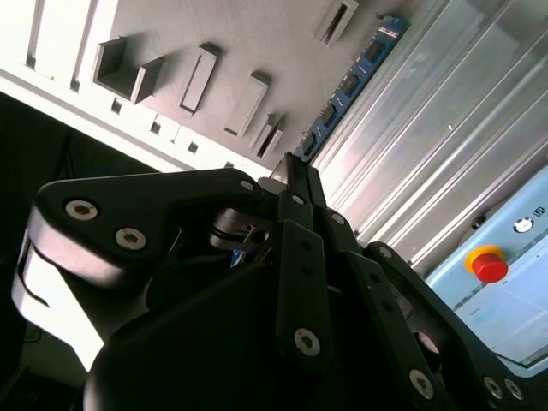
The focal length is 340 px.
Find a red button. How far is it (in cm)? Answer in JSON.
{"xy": [490, 267], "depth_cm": 32.0}
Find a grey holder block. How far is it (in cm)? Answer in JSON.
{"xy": [132, 83], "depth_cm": 28.5}
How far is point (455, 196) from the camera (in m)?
0.346
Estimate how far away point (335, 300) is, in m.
0.093
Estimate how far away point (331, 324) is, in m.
0.084
